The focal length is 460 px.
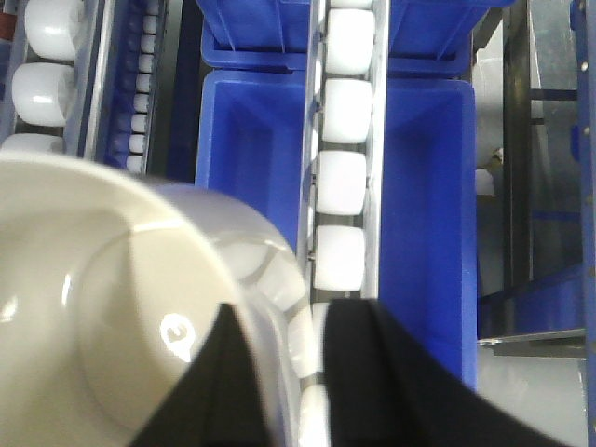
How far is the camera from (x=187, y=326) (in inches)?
6.57

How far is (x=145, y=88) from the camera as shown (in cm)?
64.0

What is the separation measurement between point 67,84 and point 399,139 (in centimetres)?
54.9

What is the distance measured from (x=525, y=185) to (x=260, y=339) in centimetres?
78.3

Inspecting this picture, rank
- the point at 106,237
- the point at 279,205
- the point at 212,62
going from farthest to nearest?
the point at 279,205, the point at 212,62, the point at 106,237

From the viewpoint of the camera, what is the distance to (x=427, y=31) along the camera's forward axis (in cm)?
51.5

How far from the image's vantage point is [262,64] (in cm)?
59.5

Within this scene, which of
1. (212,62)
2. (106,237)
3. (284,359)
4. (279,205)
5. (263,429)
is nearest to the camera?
(263,429)

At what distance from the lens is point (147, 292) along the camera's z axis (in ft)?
0.549

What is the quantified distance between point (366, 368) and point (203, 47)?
22.11 inches

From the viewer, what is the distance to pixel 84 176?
0.414ft

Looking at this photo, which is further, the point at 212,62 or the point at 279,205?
the point at 279,205

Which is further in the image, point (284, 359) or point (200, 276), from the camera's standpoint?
point (200, 276)

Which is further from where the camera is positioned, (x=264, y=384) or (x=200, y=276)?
(x=200, y=276)

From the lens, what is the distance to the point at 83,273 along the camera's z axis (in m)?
0.168

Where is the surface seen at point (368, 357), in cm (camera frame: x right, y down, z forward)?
(1.4, 2.9, 9.0)

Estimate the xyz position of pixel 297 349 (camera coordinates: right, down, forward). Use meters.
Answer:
(0.000, 0.046, 0.151)

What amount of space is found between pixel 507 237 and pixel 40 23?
74.8cm

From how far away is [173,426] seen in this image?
2.76 inches

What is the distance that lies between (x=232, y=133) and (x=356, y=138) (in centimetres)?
48.6

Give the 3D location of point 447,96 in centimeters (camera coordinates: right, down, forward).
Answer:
(18.9, -14.2, 58.6)

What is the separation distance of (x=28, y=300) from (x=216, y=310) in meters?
0.063

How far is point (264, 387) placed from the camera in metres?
0.088
